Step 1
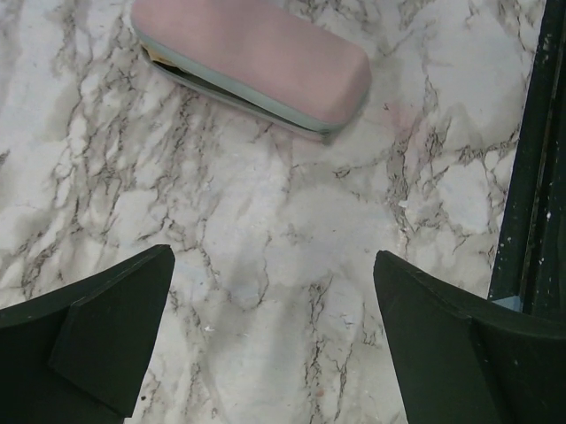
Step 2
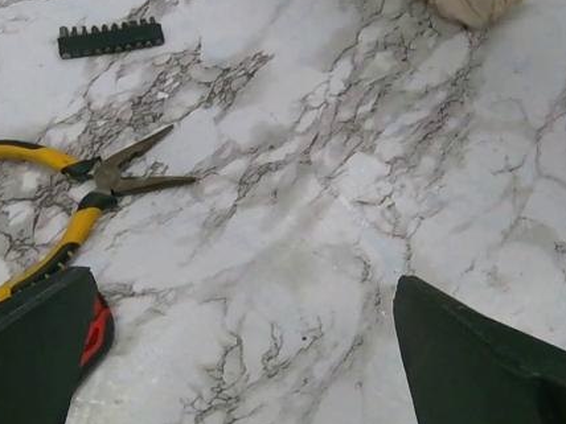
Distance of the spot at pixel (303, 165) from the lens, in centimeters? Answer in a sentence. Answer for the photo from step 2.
Relative to the camera, the spot at pixel (303, 165) sits at a depth of 38.3 centimetres.
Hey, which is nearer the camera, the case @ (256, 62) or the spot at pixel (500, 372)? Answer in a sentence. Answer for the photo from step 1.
Between the spot at pixel (500, 372) and the case @ (256, 62), the nearer to the camera turns out to be the spot at pixel (500, 372).
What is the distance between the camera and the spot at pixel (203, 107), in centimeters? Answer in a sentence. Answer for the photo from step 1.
The distance from the camera to the spot at pixel (203, 107) is 28.2 centimetres.
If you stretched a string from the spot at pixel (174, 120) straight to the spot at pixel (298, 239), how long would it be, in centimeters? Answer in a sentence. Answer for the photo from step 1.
Measured in 3D, the distance from the spot at pixel (174, 120) to the spot at pixel (298, 239) is 13.9 centimetres.
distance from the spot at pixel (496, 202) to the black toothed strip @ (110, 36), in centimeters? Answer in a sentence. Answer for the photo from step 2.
From the spot at pixel (496, 202) to the black toothed strip @ (110, 36) it is 31.7 centimetres.
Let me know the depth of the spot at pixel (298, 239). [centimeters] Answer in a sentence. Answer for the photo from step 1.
The camera sees the spot at pixel (298, 239) at a depth of 25.1 centimetres.
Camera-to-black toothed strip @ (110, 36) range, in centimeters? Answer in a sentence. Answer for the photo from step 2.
The z-distance from the camera to the black toothed strip @ (110, 36) is 38.8 centimetres.
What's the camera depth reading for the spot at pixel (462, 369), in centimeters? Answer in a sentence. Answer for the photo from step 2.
The camera sees the spot at pixel (462, 369) at a depth of 9.8 centimetres.
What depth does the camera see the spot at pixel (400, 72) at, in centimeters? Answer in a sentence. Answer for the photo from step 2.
Along the camera's viewing axis, the spot at pixel (400, 72) is 41.9 centimetres out.
